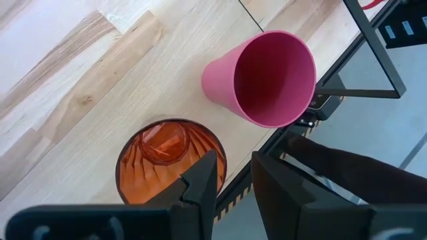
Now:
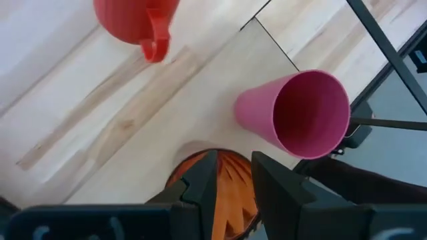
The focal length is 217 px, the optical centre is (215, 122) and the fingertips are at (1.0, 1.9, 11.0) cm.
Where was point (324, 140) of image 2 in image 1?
[290, 108]
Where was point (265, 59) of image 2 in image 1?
[235, 26]
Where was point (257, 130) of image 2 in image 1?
[221, 100]
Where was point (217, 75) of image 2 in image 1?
[183, 43]
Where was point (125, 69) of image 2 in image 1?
[79, 35]
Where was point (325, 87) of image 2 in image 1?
[291, 49]
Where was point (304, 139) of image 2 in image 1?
[271, 108]
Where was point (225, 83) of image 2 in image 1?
[192, 52]
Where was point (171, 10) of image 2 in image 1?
out of view
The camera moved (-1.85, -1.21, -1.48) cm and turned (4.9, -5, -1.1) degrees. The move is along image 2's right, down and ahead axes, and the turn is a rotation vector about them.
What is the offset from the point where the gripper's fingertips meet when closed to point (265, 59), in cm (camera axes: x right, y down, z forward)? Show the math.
Same point in image 1: (235, 26)
Lens distortion: small
Without the rotation = (235, 26) rotated by (-4.9, 5, 1.1) degrees = (255, 47)
Parallax in y = 47 - 59 = -12 px
Pixels from centre = 47 - 122 = -75 px
Depth = (focal length * move down - pixels from centre * move ahead) / parallax = (217 * (-1.21) - (-75) * (-1.48)) / (-12) = (-262.57 - 111) / (-12) = -373.57 / (-12) = 31.1 cm
Right of the camera ~ 7.3 cm
Down from the camera ~ -9.2 cm
From the fingertips = (right, down, depth) - fingertips = (7.3, -9.2, 31.1) - (1.0, 1.9, 11.0) = (6.3, -11.1, 20.1) cm
If I closed now, would that point be between the fingertips? no
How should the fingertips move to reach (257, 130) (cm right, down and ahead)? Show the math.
Same point in image 1: (221, 100)
Lens distortion: small
Without the rotation = (221, 100) rotated by (-4.9, 5, 1.1) degrees = (240, 119)
Parallax in x = 240 - 257 = -17 px
Pixels from centre = 240 - 215 = 25 px
Depth = (focal length * move right - pixels from centre * move ahead) / parallax = (217 * (-1.85) - 25 * (-1.48)) / (-17) = (-401.45 - (-37)) / (-17) = -364.45 / (-17) = 21.4 cm
Right of the camera = (x - centre x) * depth / focal length = (257 - 215) * 21.4 / 217 = 4.1 cm
Down from the camera = (y - centre y) * depth / focal length = (130 - 122) * 21.4 / 217 = 0.8 cm
From the fingertips = (right, down, depth) - fingertips = (4.1, 0.8, 21.4) - (1.0, 1.9, 11.0) = (3.1, -1.1, 10.4) cm
If I closed now, would that point be between the fingertips? no
